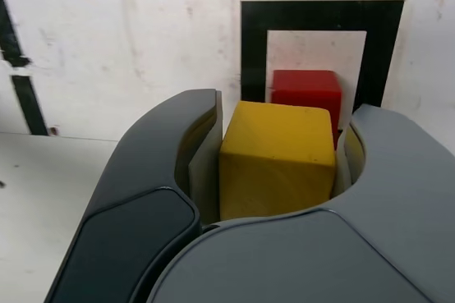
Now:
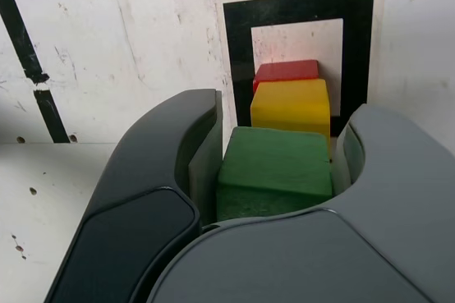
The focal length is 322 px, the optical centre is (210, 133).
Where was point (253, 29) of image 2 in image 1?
[270, 32]
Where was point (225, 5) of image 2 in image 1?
[243, 3]
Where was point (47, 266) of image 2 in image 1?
[11, 264]
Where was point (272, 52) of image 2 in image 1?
[287, 58]
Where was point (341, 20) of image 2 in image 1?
[364, 32]
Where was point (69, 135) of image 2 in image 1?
[49, 128]
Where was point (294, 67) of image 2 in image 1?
[312, 78]
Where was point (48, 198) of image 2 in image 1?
[17, 193]
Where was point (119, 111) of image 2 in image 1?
[110, 106]
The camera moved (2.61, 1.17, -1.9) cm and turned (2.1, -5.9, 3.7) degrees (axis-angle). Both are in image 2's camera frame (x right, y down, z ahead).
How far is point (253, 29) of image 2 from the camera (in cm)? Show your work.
Same point in image 1: (270, 32)
Lens distortion: small
Corrected for the turn = (270, 32) rotated by (-2.1, 5.9, -3.7) degrees = (298, 38)
Parallax in x = 298 - 253 = 45 px
Pixels from centre = 298 - 210 = 88 px
Depth = (focal length * move right - pixels from centre * move ahead) / parallax = (322 * 2.61 - 88 * (-1.9)) / 45 = (840.42 - (-167.2)) / 45 = 1007.62 / 45 = 22.4 cm
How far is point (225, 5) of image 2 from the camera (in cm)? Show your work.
Same point in image 1: (243, 3)
Lens distortion: small
Corrected for the turn = (243, 3) rotated by (-2.1, 5.9, -3.7) degrees = (268, 12)
Parallax in x = 268 - 225 = 43 px
Pixels from centre = 268 - 210 = 58 px
Depth = (focal length * move right - pixels from centre * move ahead) / parallax = (322 * 2.61 - 58 * (-1.9)) / 43 = (840.42 - (-110.2)) / 43 = 950.62 / 43 = 22.1 cm
